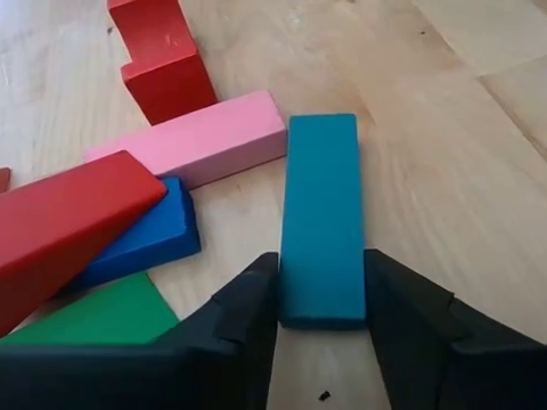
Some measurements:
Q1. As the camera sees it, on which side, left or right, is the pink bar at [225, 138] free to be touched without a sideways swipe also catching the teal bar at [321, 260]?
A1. Left.

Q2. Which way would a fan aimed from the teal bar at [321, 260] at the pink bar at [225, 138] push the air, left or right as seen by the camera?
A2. Left.

